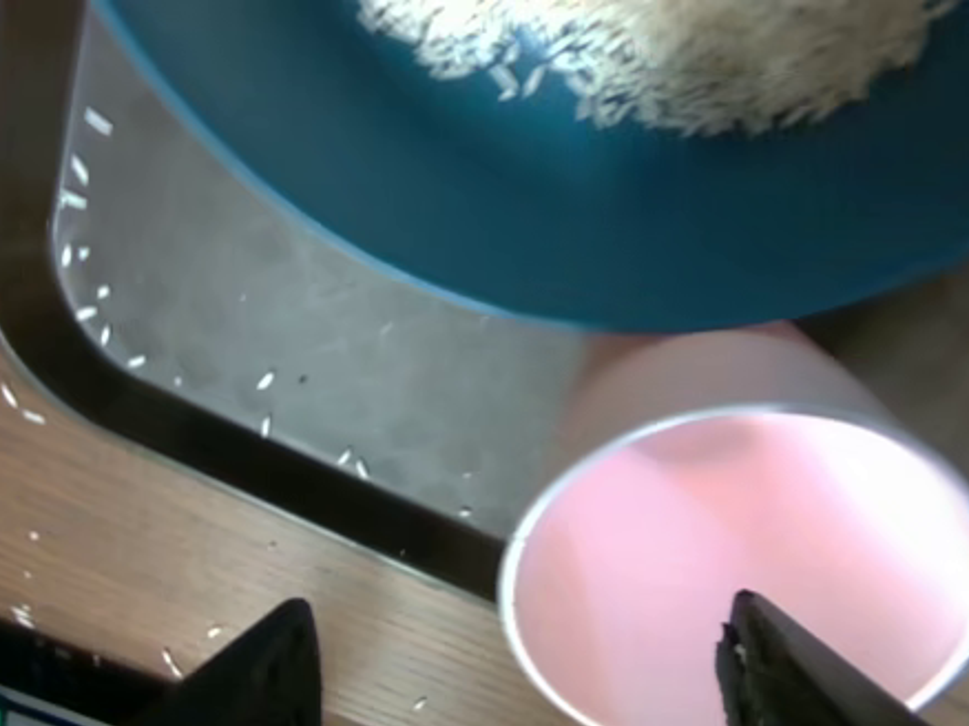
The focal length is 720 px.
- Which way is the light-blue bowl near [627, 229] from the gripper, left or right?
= right
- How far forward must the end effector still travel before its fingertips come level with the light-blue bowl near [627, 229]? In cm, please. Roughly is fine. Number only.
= 8
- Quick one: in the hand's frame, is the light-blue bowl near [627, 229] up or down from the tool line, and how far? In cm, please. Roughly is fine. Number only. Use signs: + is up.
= 4
